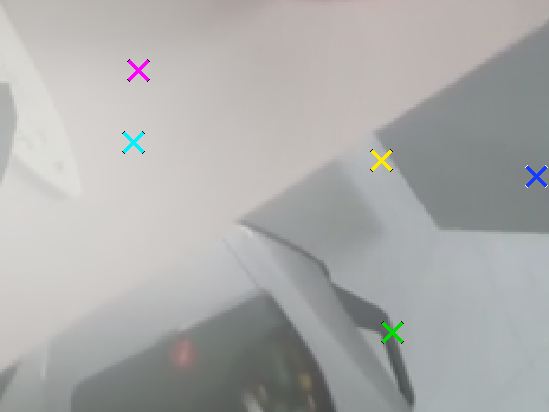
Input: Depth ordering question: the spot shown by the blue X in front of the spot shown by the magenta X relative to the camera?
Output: no
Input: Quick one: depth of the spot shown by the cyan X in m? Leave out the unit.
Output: 0.262
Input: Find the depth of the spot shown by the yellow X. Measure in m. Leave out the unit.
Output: 1.214
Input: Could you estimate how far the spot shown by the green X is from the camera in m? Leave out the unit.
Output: 1.165
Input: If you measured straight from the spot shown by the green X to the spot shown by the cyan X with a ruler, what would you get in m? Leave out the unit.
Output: 0.958
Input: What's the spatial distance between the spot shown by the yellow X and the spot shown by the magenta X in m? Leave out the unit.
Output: 0.977
